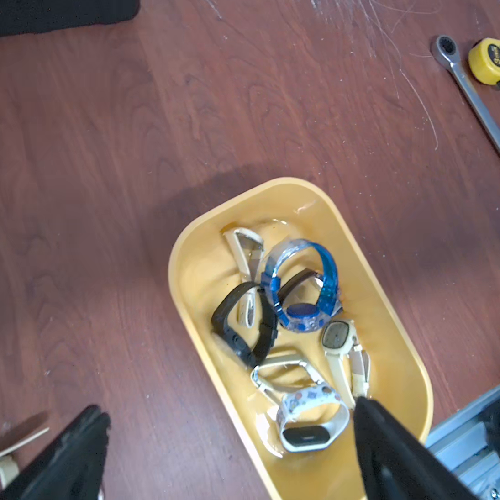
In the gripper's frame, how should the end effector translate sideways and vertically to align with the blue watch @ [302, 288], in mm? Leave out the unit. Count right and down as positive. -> [68, 97]
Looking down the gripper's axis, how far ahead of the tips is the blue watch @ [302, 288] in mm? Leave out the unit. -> 193
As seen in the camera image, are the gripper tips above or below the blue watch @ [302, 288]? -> below
